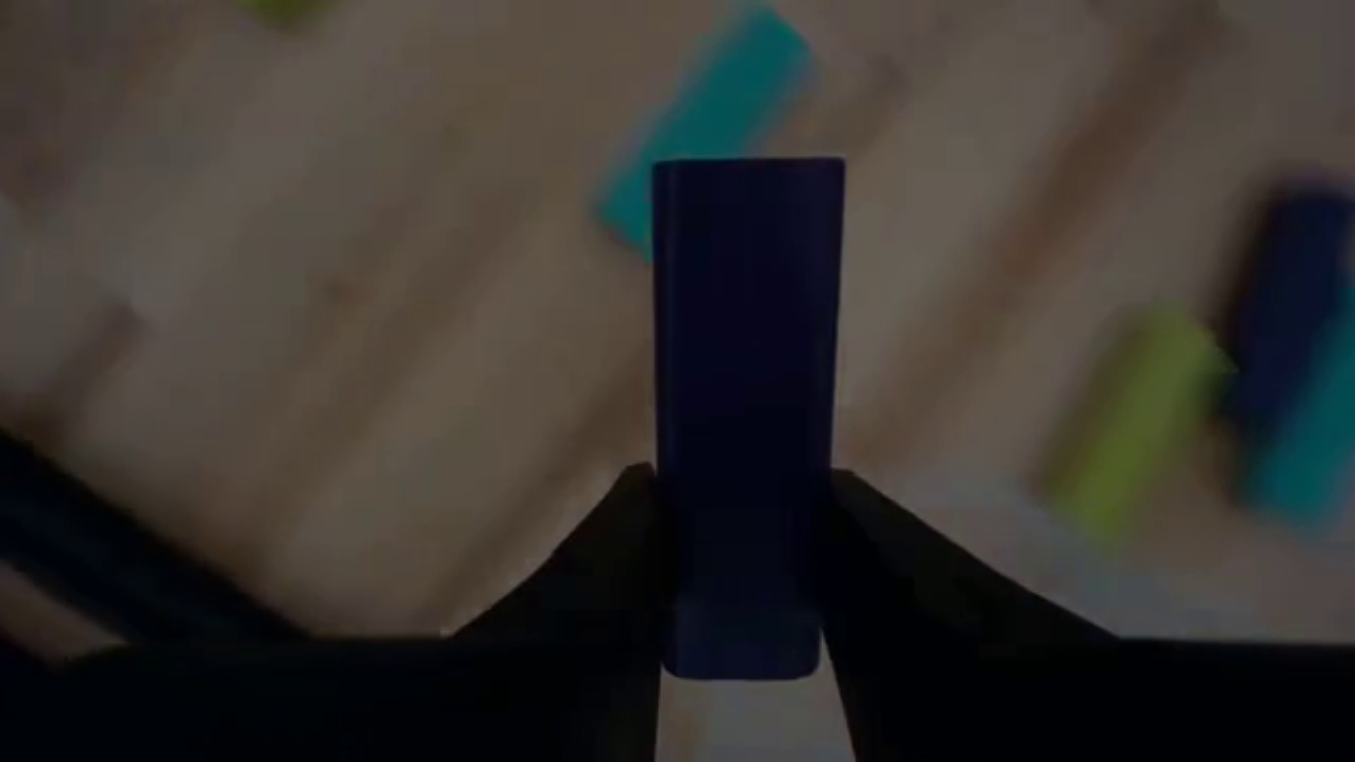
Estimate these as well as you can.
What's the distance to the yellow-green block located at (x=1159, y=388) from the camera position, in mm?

213

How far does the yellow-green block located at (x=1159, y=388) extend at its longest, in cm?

7.2

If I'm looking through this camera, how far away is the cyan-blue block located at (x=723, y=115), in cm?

20.7

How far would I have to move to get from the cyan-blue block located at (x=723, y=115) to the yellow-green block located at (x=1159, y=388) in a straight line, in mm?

160

